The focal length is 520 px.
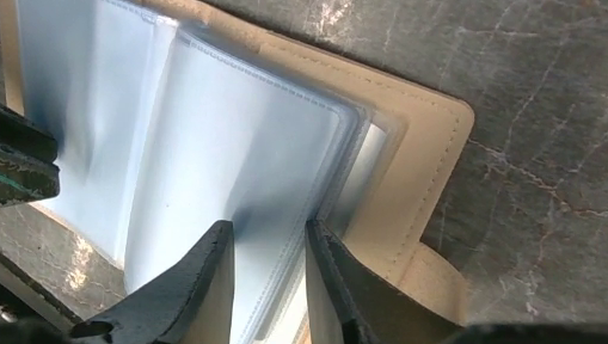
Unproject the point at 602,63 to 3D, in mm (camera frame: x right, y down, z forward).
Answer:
(65, -24, 116)

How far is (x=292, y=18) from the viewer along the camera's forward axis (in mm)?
140

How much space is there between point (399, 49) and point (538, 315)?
0.262 feet

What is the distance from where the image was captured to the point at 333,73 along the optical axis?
0.14 m

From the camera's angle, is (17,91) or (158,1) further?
(17,91)

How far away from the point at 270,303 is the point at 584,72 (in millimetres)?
109

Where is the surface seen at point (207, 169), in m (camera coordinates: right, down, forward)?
(-0.030, -0.001, 0.157)

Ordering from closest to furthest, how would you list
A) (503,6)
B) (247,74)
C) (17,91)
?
1. (503,6)
2. (247,74)
3. (17,91)

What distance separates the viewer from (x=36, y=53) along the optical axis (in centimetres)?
17.1

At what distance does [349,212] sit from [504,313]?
5.0 cm

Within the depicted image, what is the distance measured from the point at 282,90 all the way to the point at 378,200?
0.04 metres

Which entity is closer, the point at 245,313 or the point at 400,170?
the point at 400,170

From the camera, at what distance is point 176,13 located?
5.92 inches

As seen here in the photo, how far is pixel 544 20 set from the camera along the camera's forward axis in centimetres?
11.8

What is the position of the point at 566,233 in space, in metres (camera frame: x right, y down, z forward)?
(0.065, 0.015, 0.131)

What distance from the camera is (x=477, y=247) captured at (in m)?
0.14

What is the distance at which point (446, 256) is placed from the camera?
0.478 ft

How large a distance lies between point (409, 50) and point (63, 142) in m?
0.12

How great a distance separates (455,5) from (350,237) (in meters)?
0.07

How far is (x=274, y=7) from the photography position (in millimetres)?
141

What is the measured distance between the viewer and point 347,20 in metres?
0.14

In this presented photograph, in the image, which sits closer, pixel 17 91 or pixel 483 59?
pixel 483 59

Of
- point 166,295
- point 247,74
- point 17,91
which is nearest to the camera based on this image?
point 166,295
